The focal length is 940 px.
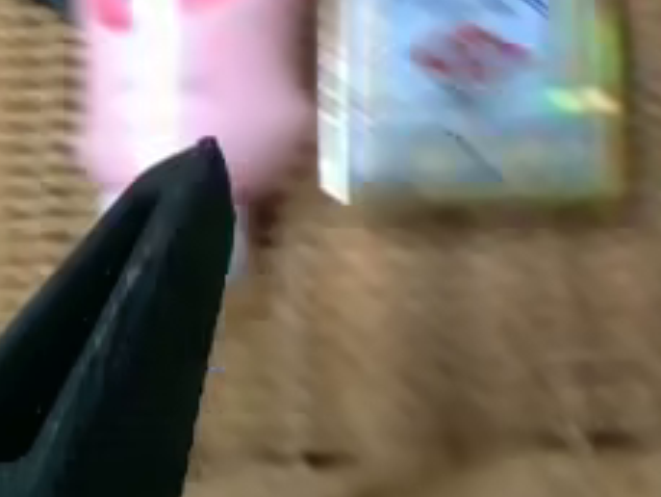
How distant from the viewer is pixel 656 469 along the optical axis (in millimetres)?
163

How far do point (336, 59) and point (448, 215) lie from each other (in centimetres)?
4.4

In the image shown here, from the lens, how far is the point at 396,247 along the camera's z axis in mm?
218

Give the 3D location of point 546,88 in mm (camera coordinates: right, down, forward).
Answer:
(47, -34, 195)

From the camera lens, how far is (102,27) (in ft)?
0.658

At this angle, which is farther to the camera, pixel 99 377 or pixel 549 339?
pixel 549 339

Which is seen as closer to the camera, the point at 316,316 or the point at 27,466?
the point at 27,466

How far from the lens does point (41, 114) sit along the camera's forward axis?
0.239 metres

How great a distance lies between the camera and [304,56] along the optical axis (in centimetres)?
20.2

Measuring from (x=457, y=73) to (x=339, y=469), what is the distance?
0.091m

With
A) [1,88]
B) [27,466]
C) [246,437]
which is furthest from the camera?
[1,88]

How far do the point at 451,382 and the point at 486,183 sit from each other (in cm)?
4.7

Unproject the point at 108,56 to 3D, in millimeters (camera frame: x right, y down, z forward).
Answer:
(-45, -40, 200)

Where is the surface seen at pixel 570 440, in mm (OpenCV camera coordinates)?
(54, 43, 206)

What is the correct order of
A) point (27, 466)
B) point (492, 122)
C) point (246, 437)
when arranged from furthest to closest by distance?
1. point (246, 437)
2. point (492, 122)
3. point (27, 466)

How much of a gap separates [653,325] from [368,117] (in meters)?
0.079

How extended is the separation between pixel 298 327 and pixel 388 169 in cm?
4.5

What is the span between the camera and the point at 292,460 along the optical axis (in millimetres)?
216

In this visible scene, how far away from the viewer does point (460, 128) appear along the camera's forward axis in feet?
0.647

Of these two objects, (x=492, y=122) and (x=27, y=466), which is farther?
(x=492, y=122)

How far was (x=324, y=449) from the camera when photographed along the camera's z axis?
0.706ft

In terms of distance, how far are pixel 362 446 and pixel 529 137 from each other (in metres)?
0.078

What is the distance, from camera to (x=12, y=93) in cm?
24.1
